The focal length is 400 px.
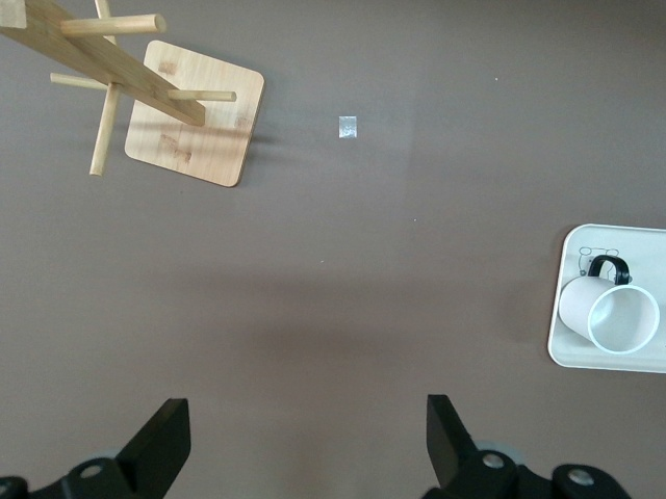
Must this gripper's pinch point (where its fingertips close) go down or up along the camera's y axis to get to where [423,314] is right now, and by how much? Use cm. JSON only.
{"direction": "down", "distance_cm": 2.9}

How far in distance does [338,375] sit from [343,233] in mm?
218

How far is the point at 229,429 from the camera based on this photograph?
62.5 centimetres

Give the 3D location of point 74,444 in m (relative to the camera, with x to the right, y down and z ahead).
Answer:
(-0.409, 0.298, 0.625)

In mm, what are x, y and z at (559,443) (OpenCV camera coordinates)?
(357, 304, 640)

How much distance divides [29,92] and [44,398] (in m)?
0.449

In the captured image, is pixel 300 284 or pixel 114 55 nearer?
pixel 114 55

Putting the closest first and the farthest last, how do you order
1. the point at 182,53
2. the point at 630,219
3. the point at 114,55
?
the point at 114,55 < the point at 182,53 < the point at 630,219

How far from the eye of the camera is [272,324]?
60.2 cm

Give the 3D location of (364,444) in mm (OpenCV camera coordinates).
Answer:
(45, 301, 633)

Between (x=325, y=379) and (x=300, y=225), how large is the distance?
0.240m

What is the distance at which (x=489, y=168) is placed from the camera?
0.576 m

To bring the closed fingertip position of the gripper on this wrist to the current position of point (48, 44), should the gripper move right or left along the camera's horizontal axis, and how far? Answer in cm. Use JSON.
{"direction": "left", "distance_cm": 17.0}

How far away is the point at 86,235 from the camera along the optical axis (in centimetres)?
57.8

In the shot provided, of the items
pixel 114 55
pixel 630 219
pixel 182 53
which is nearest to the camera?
pixel 114 55

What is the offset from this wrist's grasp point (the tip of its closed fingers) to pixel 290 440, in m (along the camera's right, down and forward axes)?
(-0.061, 0.230, 0.465)

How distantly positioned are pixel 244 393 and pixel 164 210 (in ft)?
0.978

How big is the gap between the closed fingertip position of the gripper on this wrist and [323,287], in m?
0.432

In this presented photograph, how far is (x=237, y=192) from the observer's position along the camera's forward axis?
573 millimetres

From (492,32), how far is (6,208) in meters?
0.725

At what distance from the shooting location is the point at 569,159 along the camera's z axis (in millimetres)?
576

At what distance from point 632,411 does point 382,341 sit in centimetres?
41.8

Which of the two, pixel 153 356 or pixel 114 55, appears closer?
pixel 114 55

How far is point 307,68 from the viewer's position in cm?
55.1

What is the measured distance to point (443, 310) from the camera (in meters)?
0.604

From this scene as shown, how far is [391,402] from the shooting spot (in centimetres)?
62.4

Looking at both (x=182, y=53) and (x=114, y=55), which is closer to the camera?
(x=114, y=55)
